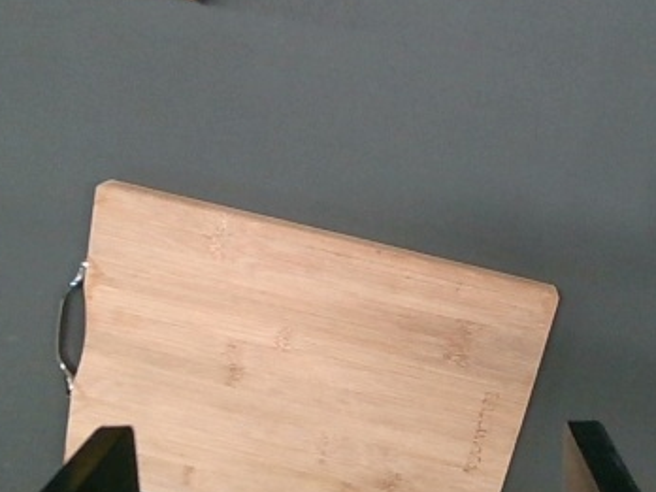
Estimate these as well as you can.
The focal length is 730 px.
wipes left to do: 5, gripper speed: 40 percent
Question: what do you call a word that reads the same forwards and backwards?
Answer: a palindrome

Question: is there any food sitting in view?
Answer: no, there's no food in view.

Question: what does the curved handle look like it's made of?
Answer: shiny metal

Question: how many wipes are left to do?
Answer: 5 wipes

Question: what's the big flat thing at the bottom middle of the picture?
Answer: it's a cutting board.

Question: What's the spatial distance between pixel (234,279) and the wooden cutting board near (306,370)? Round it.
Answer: Estimated: 8 cm.

